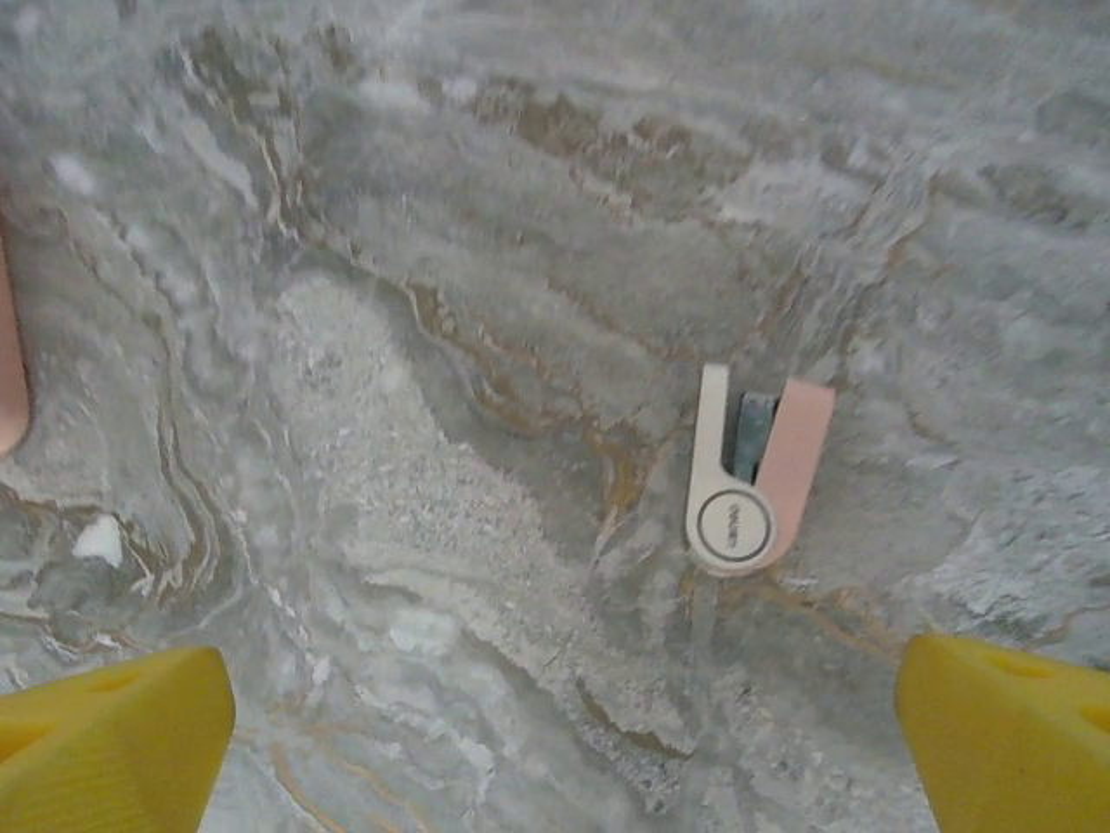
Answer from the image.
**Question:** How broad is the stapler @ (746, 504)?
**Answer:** Around 3.5 cm, I'd say.

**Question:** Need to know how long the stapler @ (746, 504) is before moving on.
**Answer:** Around 5.7 cm long.

